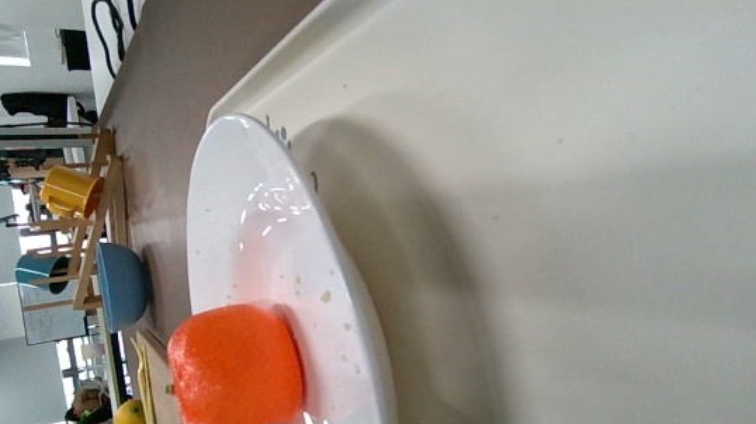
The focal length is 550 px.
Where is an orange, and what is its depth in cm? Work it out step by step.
Pixel: (231, 354)
Endpoints: (176, 391), (299, 363)
Apparent span = √((299 − 176)² + (391 − 363)²) = 126 px
Real span ≈ 5.7 cm
Distance = focal length × real span / apparent span = 550 × 5.7 / 126 = 24.9 cm
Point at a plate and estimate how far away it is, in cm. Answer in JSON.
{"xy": [262, 242], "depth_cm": 27.2}
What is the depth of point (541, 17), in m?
0.12
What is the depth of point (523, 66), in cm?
13.2
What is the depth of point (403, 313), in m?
0.19
